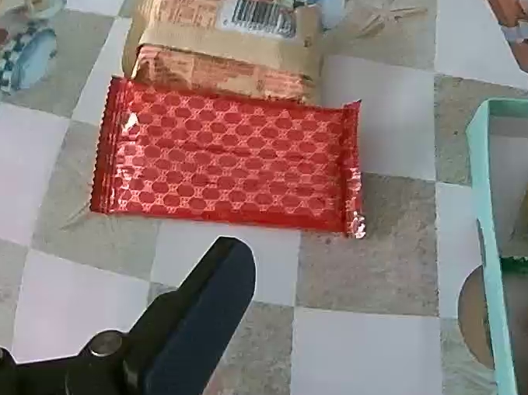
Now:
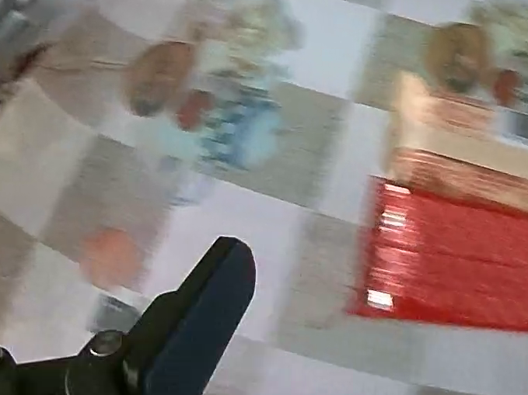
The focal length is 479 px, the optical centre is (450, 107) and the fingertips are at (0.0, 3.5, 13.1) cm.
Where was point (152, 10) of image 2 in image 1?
out of view
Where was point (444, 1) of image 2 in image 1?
out of view
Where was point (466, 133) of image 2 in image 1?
[193, 23]
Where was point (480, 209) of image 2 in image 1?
[210, 98]
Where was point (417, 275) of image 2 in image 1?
[144, 167]
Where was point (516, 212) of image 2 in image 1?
[248, 99]
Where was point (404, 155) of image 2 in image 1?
[140, 53]
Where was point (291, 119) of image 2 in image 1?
[64, 41]
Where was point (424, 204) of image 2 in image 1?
[152, 97]
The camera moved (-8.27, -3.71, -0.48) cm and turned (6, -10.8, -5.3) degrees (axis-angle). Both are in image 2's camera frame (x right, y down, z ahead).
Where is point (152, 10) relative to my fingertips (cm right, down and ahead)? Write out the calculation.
In image 1: out of view, so can't triangulate
Estimated depth ≈ 25.3 cm
Right of the camera ≈ -18.6 cm
Down from the camera ≈ -6.1 cm
From the fingertips = (right, down, depth) - fingertips = (-18.6, -6.1, 25.3) - (0.0, 3.5, 13.1) = (-18.6, -9.6, 12.2) cm
If I closed now, would that point be between the fingertips? no
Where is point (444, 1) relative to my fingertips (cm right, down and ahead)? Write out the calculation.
In image 1: out of view, so can't triangulate
Estimated depth ≈ 31.1 cm
Right of the camera = (x - centre x) × depth / focal length = (444 - 450) × 31.1 / 479 = -0.4 cm
Down from the camera = (y - centre y) × depth / focal length = (1 - 107) × 31.1 / 479 = -6.9 cm
From the fingertips = (right, down, depth) - fingertips = (-0.4, -6.9, 31.1) - (0.0, 3.5, 13.1) = (-0.4, -10.4, 18.0) cm
If I closed now, would that point be between the fingertips? no
